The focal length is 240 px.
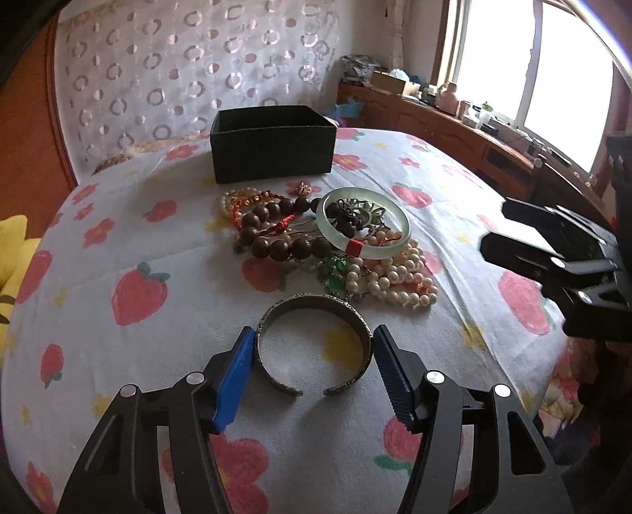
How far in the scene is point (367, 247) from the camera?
5.84 inches

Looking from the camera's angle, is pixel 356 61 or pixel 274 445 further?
pixel 356 61

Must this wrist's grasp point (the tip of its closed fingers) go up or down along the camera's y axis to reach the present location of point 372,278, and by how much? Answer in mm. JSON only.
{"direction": "up", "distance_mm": 28}

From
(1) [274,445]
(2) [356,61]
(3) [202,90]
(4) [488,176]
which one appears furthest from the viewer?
(2) [356,61]

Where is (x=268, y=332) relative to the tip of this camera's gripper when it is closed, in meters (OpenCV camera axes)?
(-0.026, 0.000, 0.000)

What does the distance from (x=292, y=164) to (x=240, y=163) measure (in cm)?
5.4

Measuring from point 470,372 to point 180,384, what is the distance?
155mm

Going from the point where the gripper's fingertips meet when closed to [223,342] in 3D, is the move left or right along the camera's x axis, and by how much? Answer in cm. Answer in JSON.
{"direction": "left", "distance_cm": 5.1}

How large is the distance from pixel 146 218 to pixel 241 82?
1.973 meters

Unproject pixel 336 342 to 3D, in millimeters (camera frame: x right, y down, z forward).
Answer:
(11, 41, 131)

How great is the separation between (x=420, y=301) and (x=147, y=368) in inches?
6.81

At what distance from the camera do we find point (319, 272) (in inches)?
6.34

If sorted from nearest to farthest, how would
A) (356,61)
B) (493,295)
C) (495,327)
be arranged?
(495,327) < (493,295) < (356,61)

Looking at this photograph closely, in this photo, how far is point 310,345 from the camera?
0.128 m

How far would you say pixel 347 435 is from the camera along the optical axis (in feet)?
0.316

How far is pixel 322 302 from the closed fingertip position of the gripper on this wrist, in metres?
0.019

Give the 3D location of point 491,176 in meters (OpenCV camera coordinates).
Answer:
(0.945, -0.498, 0.988)

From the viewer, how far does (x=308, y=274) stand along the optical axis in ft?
0.529

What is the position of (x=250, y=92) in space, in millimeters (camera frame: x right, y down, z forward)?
(-534, -1446, 1560)

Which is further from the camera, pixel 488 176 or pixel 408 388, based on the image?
pixel 488 176

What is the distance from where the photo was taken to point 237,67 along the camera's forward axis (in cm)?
134.4

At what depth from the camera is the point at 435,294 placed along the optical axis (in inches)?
6.01

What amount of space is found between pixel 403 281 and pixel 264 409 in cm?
11.8

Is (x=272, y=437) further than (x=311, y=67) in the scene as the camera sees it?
No

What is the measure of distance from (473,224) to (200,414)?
29.1 cm

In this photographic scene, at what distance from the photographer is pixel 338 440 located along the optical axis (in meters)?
0.094

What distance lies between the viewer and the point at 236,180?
232 mm
